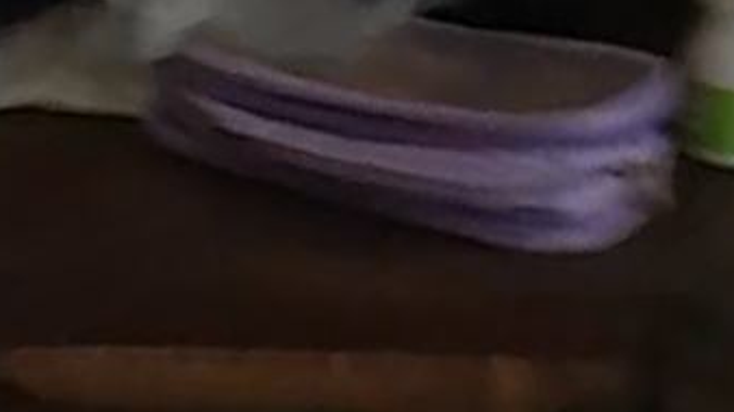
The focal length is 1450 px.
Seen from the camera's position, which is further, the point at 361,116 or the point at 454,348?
the point at 454,348

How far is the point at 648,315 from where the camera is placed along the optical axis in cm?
63.0

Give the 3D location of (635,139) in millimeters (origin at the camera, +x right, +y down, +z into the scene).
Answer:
(97, -24, 537)

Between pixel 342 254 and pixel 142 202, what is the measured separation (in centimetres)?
9.8

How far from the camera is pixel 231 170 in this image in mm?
594

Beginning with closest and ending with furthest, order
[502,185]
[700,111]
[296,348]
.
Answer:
[502,185], [700,111], [296,348]

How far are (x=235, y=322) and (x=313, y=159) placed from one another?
0.11 metres

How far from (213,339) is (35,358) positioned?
82 millimetres

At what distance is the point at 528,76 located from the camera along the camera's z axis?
0.60 m

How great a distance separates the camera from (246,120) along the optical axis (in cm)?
58.6

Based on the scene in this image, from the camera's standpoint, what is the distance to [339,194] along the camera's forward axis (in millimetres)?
563

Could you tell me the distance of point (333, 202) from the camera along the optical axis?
1.864ft

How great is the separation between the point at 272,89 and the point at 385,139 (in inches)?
2.18

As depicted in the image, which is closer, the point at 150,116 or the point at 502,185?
the point at 502,185

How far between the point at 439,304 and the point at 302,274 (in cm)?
5.9

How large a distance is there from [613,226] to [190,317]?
0.20 metres

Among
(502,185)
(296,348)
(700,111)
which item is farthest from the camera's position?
(296,348)

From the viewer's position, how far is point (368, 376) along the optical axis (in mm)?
675

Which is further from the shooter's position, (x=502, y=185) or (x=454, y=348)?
(x=454, y=348)

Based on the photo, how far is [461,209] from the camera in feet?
1.80

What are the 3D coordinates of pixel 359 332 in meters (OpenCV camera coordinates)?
(-0.003, 0.055, 0.635)

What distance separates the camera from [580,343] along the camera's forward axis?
636 millimetres

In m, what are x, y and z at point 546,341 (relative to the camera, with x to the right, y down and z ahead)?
(0.076, 0.058, 0.628)
